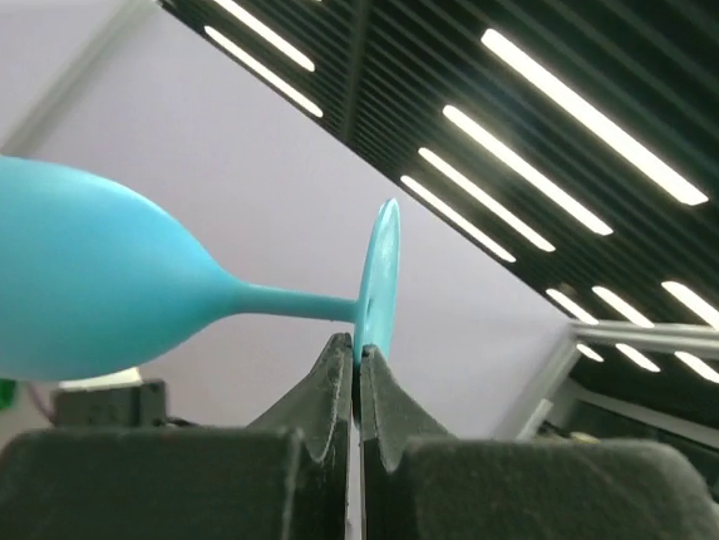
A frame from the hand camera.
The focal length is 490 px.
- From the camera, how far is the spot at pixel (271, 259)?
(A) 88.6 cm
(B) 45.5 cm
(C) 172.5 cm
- A
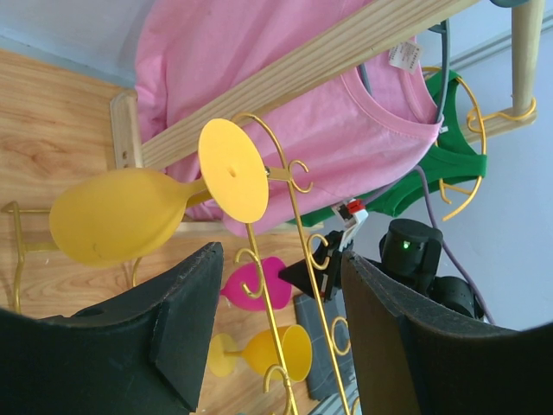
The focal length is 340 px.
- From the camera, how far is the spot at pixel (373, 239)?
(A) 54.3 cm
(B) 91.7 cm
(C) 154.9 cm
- B
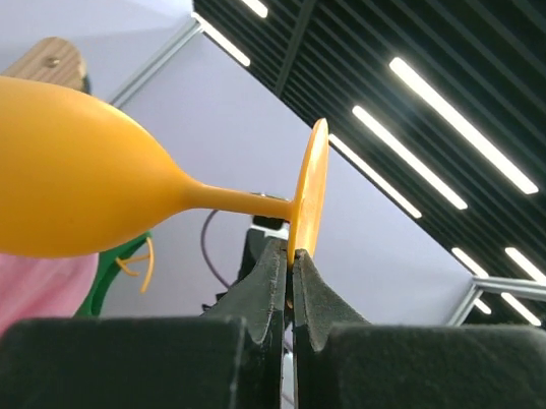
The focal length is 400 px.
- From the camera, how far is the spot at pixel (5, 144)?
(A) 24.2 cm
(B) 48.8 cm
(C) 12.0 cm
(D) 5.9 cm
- C
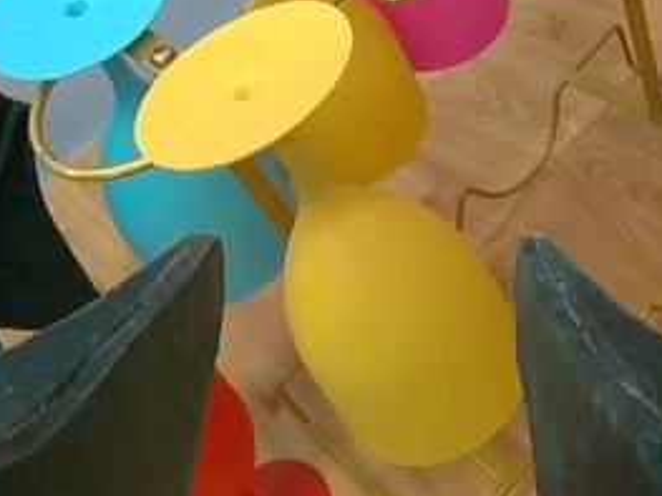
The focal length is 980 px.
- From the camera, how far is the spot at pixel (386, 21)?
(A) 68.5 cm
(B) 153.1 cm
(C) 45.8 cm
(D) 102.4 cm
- C
